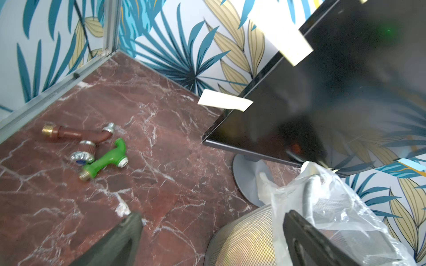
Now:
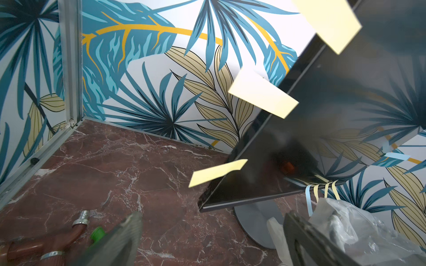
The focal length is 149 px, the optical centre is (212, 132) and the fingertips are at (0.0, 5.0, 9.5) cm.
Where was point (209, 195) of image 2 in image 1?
[212, 130]
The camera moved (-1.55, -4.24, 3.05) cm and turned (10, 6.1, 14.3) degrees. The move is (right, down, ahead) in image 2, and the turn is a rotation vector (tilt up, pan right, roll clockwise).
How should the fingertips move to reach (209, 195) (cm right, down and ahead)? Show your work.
Same point in image 1: (212, 130)
Lens distortion: small, but non-square pixels can throw off triangulation
Depth by eye ~ 21.3 cm
Right of the camera ~ -0.5 cm
Down from the camera ~ 8.4 cm
Offset = (right, down, depth) - fingertips = (-0.5, 8.4, 21.3) - (0.0, 5.0, 9.5) = (-0.5, 3.4, 11.8) cm
Would closing now pinch that exact spot? no
